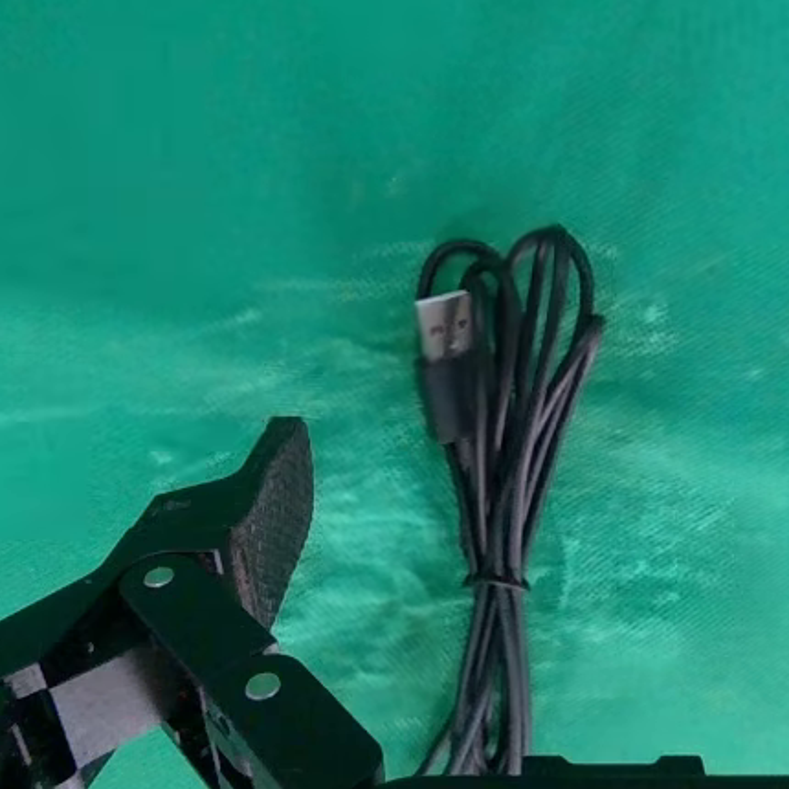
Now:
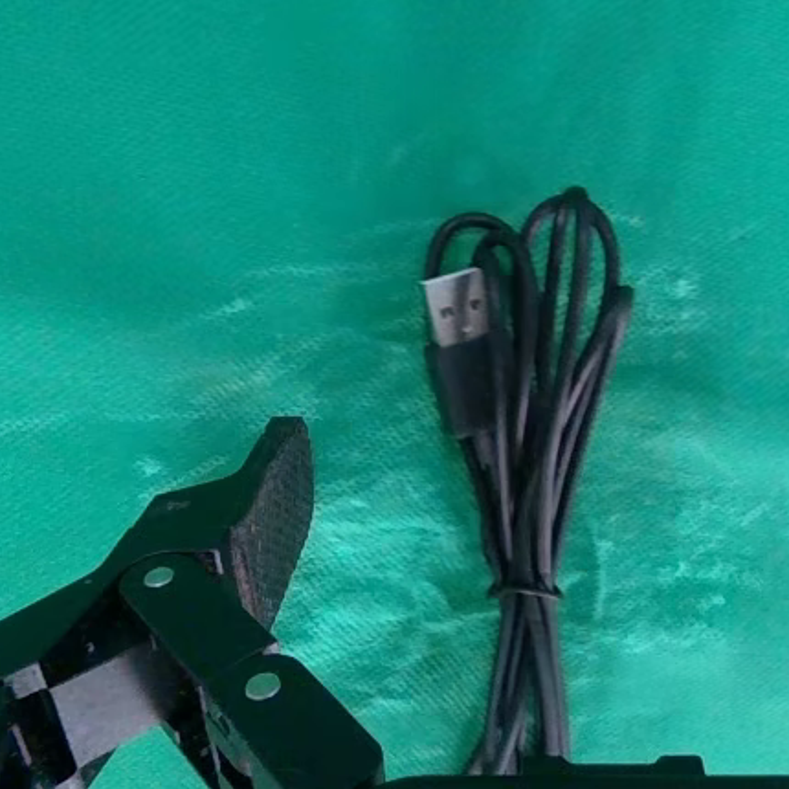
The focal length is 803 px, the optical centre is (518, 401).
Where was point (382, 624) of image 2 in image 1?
[367, 606]
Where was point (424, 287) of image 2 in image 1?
[417, 306]
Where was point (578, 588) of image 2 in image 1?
[546, 581]
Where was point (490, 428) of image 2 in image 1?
[471, 435]
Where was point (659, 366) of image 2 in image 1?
[628, 383]
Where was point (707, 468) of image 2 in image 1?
[668, 477]
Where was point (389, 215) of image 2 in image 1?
[388, 238]
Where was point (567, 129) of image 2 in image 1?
[554, 166]
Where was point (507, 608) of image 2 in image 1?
[480, 596]
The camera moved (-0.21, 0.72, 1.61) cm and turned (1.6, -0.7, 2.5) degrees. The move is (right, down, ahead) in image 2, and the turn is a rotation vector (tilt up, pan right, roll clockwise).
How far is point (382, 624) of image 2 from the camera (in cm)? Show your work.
Match in image 1: (367, 606)
Lens distortion: small
Corrected for the turn = (367, 606) rotated by (-1.6, 0.7, -2.5) degrees = (386, 636)
Parallax in y = 636 - 624 = 12 px
Pixels from centre = 636 - 401 = 235 px
Depth = (focal length * move down - pixels from centre * move ahead) / parallax = (803 * 0.72 - 235 * 1.61) / 12 = (578.16 - 378.35) / 12 = 199.81 / 12 = 16.7 cm
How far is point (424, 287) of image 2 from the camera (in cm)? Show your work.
Match in image 1: (417, 306)
Lens distortion: small
Corrected for the turn = (417, 306) rotated by (-1.6, 0.7, -2.5) degrees = (424, 333)
Parallax in y = 333 - 287 = 46 px
Pixels from centre = 333 - 401 = -68 px
Depth = (focal length * move down - pixels from centre * move ahead) / parallax = (803 * 0.72 - (-68) * 1.61) / 46 = (578.16 - (-109.48)) / 46 = 687.64 / 46 = 14.9 cm
